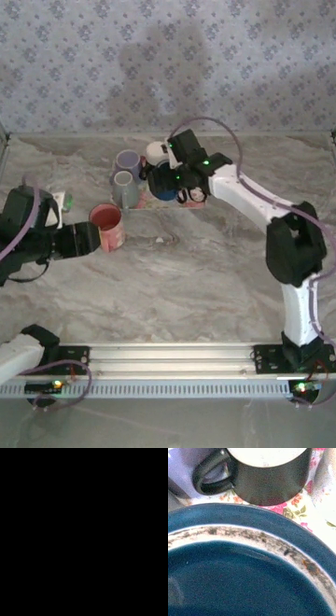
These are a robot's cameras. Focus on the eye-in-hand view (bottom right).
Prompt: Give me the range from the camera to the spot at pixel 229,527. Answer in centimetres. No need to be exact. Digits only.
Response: 6

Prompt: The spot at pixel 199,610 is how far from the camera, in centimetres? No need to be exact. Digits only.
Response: 7

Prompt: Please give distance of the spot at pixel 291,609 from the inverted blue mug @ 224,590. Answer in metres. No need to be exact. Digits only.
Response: 0.02

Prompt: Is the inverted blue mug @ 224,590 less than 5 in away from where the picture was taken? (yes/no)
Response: Yes.

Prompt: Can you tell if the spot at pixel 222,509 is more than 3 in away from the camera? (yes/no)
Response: No.

